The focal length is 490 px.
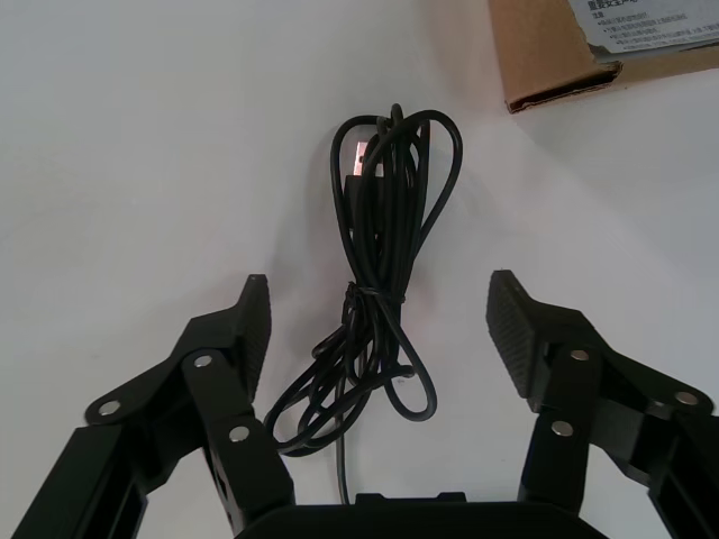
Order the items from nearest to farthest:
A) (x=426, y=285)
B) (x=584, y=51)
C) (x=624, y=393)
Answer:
(x=624, y=393)
(x=584, y=51)
(x=426, y=285)

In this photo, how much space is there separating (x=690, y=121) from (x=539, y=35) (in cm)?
11.1

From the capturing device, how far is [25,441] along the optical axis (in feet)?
0.53

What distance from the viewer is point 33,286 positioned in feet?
0.52

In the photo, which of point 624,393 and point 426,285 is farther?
point 426,285

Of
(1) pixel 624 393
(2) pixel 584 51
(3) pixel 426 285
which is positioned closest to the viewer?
(1) pixel 624 393

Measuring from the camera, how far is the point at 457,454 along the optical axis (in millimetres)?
216

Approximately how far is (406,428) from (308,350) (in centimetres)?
5.6

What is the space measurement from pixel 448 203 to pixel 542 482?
0.452ft

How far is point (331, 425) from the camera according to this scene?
195 mm

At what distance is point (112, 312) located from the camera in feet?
0.55

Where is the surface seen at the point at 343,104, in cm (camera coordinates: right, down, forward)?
(-0.6, -6.2, 18.5)

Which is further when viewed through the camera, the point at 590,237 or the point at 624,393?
the point at 590,237

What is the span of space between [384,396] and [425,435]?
0.03 meters

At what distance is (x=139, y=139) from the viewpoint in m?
0.17

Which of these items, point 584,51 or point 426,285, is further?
point 426,285

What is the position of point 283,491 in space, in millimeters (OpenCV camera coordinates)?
(-12, 35, 76)

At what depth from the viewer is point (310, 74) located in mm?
180

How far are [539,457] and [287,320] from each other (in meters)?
0.12

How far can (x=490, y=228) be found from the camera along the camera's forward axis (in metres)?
0.21

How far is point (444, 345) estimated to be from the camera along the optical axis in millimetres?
208

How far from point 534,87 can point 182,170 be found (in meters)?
0.13

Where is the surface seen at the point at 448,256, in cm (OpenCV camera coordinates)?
(3.7, -0.5, 20.4)
